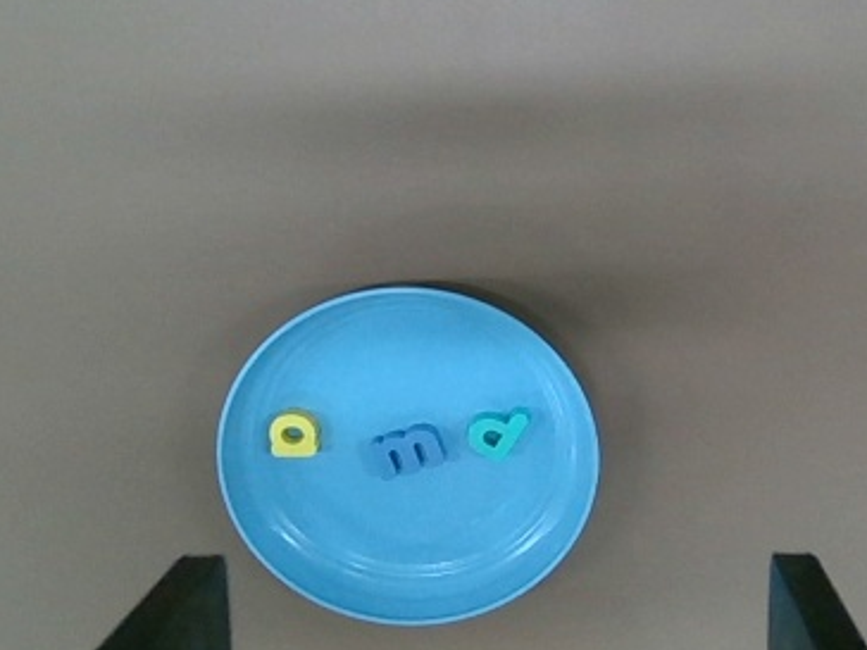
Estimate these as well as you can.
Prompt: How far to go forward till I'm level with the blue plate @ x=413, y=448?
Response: 324 mm

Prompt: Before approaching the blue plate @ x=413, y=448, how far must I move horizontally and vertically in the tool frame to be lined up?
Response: left 69 mm, down 85 mm

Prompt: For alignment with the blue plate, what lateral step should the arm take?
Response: left 69 mm

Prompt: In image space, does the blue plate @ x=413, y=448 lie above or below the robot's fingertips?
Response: above

